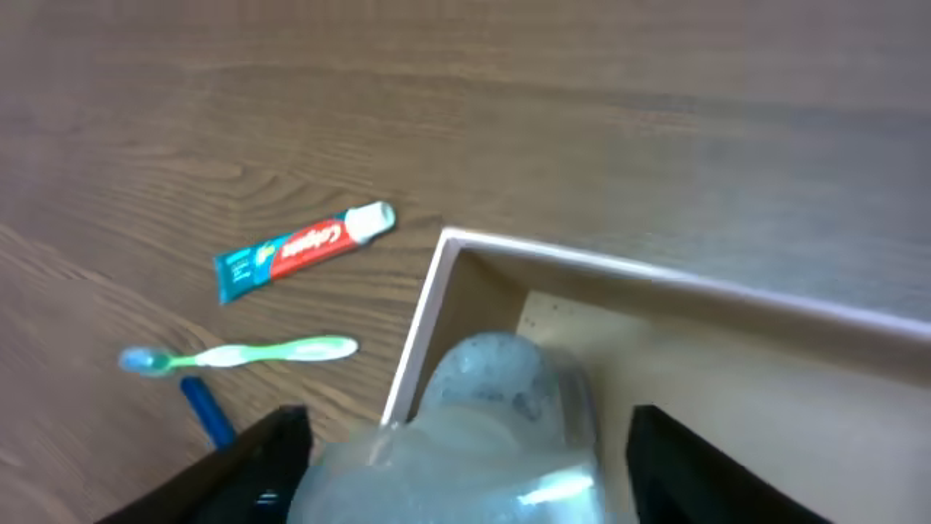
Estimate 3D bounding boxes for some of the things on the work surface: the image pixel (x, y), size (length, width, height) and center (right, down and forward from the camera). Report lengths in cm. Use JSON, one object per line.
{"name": "green toothbrush", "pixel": [147, 361], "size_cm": [17.7, 2.0, 2.4], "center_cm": [-15.1, 6.1, 30.5]}
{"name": "toothpaste tube", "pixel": [242, 271], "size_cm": [14.8, 3.0, 2.0], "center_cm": [-10.9, -0.6, 30.7]}

